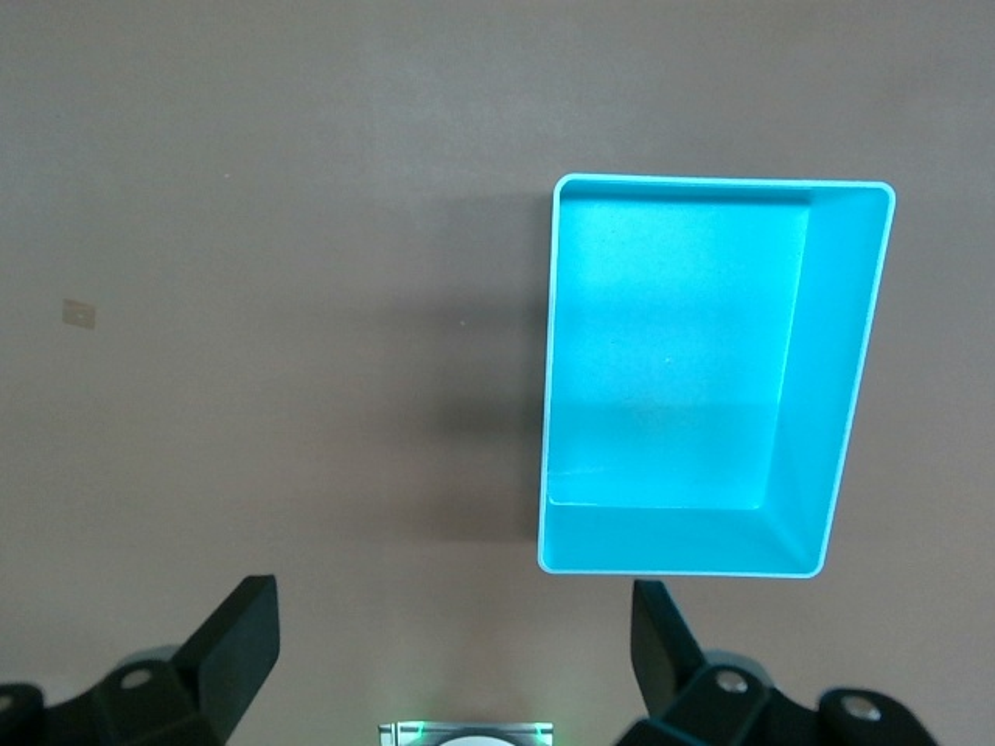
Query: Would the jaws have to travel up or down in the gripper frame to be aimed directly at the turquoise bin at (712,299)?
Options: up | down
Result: up
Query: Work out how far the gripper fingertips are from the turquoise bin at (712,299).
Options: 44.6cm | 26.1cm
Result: 44.6cm
